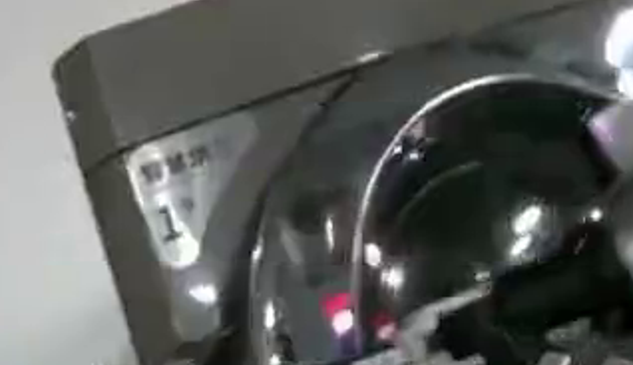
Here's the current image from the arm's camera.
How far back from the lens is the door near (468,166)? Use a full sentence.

The range from the camera to the door near (468,166) is 64.5 cm.

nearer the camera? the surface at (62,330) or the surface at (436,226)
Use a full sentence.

The surface at (62,330) and the surface at (436,226) differ in depth, and the closer of them is the surface at (436,226).

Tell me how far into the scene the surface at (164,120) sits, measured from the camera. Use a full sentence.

Relative to the camera, the surface at (164,120) sits at a depth of 65.4 cm.

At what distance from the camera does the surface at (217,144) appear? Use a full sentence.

From the look of it, the surface at (217,144) is 64.6 cm from the camera.

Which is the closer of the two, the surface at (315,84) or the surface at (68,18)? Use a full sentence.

Between the surface at (315,84) and the surface at (68,18), the one more in the foreground is the surface at (315,84).

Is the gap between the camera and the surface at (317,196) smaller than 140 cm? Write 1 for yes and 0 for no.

1

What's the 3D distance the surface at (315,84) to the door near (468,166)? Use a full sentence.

The segment joining the surface at (315,84) and the door near (468,166) has a length of 17.5 cm.

